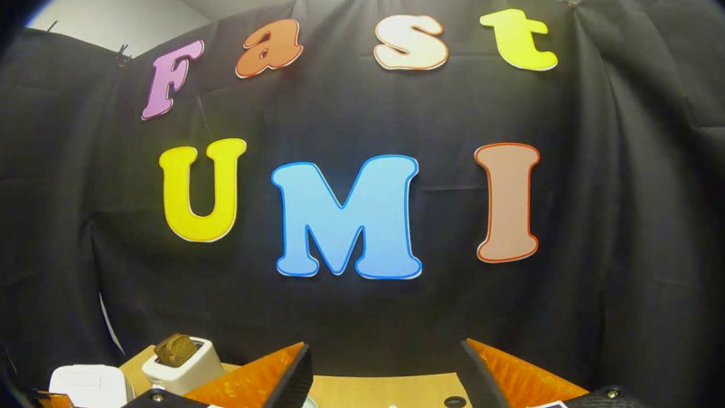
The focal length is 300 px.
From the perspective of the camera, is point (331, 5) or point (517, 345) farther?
point (331, 5)

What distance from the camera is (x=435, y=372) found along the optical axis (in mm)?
600

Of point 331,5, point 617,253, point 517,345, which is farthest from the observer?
point 331,5

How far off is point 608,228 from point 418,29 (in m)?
0.752

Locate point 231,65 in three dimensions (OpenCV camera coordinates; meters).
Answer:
(-0.399, -0.479, 0.723)

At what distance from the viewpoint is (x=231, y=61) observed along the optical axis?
726mm

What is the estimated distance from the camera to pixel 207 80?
729mm

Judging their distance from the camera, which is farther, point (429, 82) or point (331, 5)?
point (331, 5)

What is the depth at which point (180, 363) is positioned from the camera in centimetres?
46.5

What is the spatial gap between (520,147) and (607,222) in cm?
29.6

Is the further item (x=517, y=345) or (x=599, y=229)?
(x=517, y=345)

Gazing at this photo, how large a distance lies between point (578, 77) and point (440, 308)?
776mm

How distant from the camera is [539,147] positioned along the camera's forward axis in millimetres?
569

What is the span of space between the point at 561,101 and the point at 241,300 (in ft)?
3.285

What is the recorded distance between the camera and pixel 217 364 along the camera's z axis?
1.865ft

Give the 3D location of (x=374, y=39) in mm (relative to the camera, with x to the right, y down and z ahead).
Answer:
(24, -503, 665)

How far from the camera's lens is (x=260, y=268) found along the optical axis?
66.5 centimetres

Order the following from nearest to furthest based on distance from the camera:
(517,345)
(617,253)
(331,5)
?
(617,253), (517,345), (331,5)

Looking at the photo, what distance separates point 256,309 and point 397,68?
2.526 feet

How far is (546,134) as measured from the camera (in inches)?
22.35

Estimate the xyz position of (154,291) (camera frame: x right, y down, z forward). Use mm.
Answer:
(-666, 294, 704)

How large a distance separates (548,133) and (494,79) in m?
0.197

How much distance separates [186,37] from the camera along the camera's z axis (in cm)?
76.4
